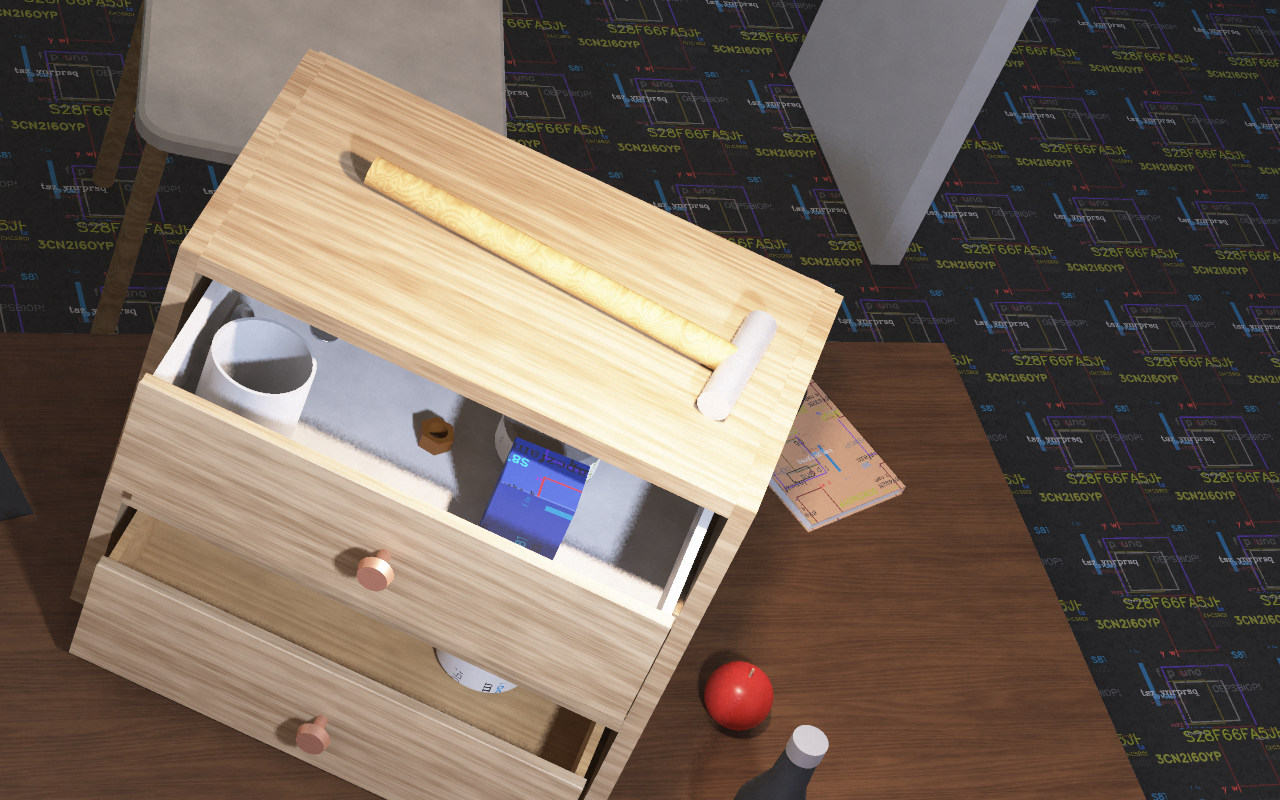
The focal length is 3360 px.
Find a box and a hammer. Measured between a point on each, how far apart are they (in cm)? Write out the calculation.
Box: pixel (535, 497), depth ≈ 253.5 cm
Hammer: pixel (591, 287), depth ≈ 259.8 cm
Gap across the image ≈ 16.6 cm
Depth gap = 259.8 − 253.5 = 6.3 cm
Total distance = √(gap across the image² + depth gap²) = √(16.6² + 6.3²) = 17.8 cm
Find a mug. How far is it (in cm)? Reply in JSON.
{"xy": [259, 371], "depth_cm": 260.5}
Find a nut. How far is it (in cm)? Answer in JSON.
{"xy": [438, 430], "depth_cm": 265.1}
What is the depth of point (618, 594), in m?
2.445
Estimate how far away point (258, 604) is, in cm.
283.9
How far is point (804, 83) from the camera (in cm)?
495.1
